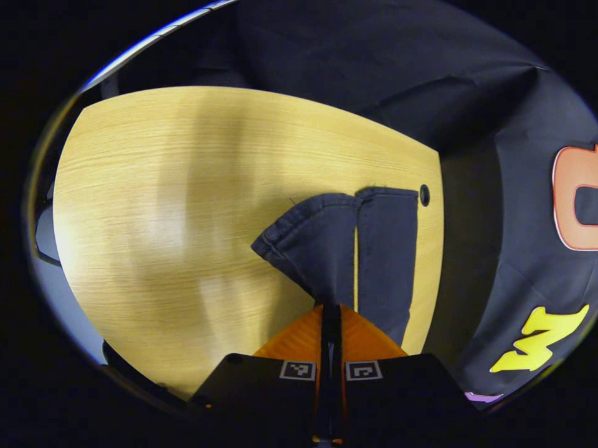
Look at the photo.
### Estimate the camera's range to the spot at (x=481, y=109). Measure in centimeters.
27.2 centimeters

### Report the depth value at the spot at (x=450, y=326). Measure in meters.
0.452 meters

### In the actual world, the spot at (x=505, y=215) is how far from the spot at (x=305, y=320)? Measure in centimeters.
54.7 centimeters

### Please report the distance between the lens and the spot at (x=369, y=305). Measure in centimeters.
31.3 centimeters

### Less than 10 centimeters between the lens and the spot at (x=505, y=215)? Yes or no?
No

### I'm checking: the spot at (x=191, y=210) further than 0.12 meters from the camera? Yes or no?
Yes

